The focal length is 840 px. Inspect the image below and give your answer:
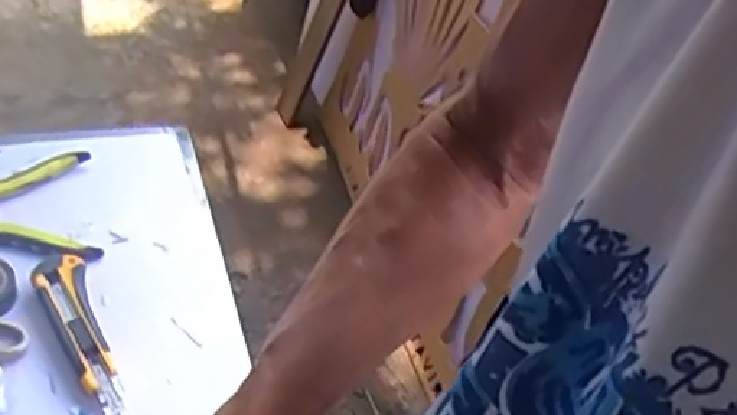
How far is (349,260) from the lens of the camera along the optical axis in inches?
16.80

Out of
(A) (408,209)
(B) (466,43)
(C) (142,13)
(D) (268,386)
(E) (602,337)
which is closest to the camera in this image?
(E) (602,337)

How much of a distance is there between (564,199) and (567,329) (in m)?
0.08

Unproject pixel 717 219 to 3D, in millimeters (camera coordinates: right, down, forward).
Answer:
(89, 3, 213)

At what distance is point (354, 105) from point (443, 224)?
1.60 metres

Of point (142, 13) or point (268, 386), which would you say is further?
point (142, 13)

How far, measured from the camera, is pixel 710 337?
0.21 meters

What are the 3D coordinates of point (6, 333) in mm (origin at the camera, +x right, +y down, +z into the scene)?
(-280, 98, 644)

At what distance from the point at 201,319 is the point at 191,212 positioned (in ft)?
0.45

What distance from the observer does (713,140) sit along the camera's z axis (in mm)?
220

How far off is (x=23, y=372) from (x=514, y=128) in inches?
16.36

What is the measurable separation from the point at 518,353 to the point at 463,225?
0.17 metres

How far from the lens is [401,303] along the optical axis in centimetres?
42.8

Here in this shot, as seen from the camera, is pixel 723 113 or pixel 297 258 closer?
pixel 723 113

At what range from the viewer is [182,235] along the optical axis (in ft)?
2.46

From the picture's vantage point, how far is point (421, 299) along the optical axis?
17.22 inches

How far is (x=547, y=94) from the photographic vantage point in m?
0.40

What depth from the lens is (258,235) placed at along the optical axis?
1.86m

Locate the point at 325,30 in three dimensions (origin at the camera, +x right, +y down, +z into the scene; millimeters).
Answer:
(-104, -423, 2016)

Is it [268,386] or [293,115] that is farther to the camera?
[293,115]

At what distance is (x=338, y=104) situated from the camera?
2086 mm

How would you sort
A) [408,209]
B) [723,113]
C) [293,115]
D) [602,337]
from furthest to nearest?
1. [293,115]
2. [408,209]
3. [602,337]
4. [723,113]

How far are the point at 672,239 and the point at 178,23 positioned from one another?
2.43 m
